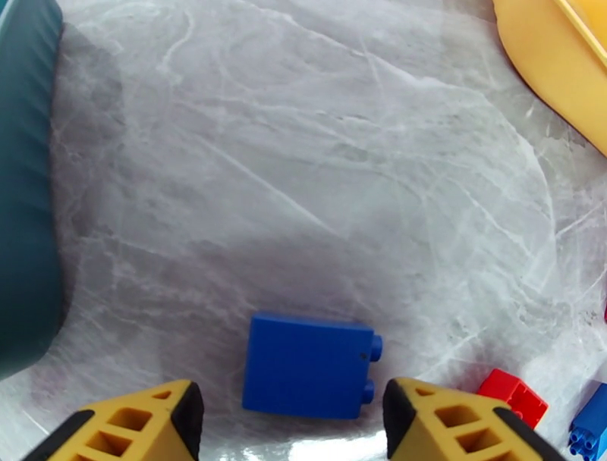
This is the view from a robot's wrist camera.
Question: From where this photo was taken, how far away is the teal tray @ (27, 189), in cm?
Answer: 8.4

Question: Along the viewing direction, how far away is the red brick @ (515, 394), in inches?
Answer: 3.4

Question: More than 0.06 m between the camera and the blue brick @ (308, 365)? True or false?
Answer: true

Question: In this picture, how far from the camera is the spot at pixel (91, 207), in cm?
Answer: 11.1

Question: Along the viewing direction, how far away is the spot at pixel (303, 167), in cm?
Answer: 11.4

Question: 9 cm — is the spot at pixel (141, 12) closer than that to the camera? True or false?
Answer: false

